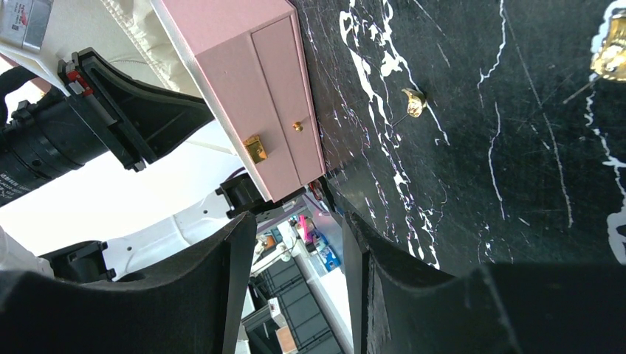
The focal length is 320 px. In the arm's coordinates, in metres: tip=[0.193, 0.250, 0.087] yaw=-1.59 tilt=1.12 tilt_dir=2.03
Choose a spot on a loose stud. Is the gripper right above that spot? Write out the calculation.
Loose stud: pixel (413, 102)
Spot straight below the gripper: (427, 144)
Gap right in the image ~ -0.017 m
Gap up in the image ~ 0.019 m
Image right, in the arm's axes = (cos(yaw), sin(yaw)) = (cos(-1.59), sin(-1.59)) = (-0.019, -1.000)
Image up, in the arm's axes = (-sin(yaw), cos(yaw)) = (1.000, -0.019)
Move = gap right * image right + gap up * image up = -0.017 * (-0.019, -1.000) + 0.019 * (1.000, -0.019) = (0.019, 0.017) m
Goal = tip + move = (0.193, 0.250) + (0.019, 0.017) = (0.212, 0.267) m
Length of the move = sqrt(0.019**2 + 0.017**2) = 0.025 m
Lined up (within 0.02 m)? 0.025 >= 0.02, so no
